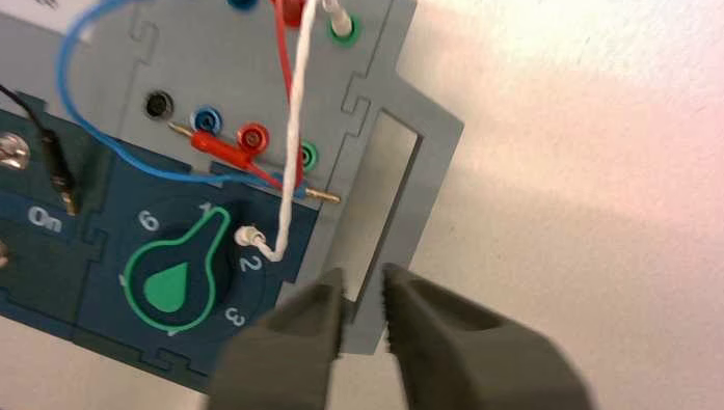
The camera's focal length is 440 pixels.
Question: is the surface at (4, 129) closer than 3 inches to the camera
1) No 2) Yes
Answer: 1)

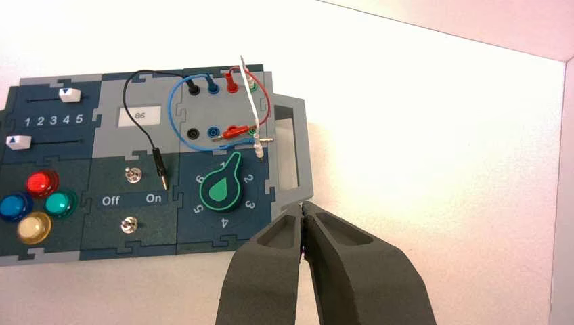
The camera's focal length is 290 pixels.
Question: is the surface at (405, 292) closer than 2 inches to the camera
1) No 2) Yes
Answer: 1)

